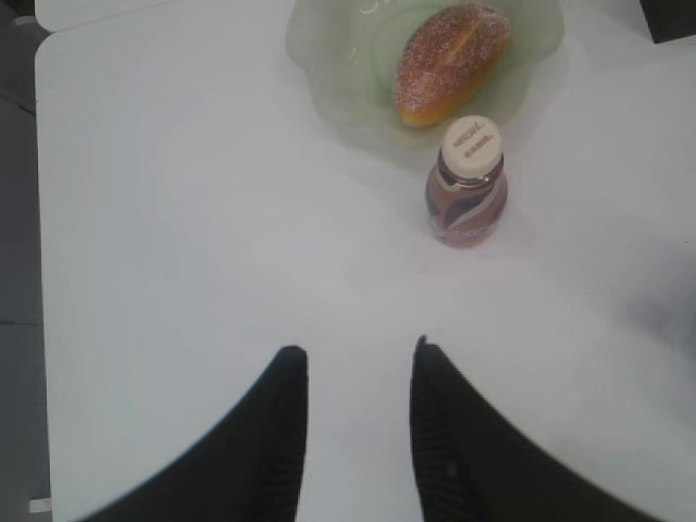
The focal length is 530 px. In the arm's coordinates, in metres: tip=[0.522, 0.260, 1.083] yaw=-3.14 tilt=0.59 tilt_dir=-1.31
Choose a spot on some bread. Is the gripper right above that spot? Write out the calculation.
Bread: pixel (455, 49)
Where the gripper would land: (417, 362)
Error right in the image: about 0.033 m
Error up in the image: about 0.234 m
Image right, in the arm's axes = (cos(yaw), sin(yaw)) = (cos(-3.14), sin(-3.14)) = (-1.000, -0.002)
Image up, in the arm's axes = (-sin(yaw), cos(yaw)) = (0.002, -1.000)
Move = error right * image right + error up * image up = 0.033 * (-1.000, -0.002) + 0.234 * (0.002, -1.000) = (-0.033, -0.234) m
Goal = tip + move = (0.522, 0.260) + (-0.033, -0.234) = (0.489, 0.026) m
Distance to move = sqrt((-0.033)^2 + (-0.234)^2) = 0.236 m
Lined up (within 0.02 m)? 0.236 >= 0.02, so no
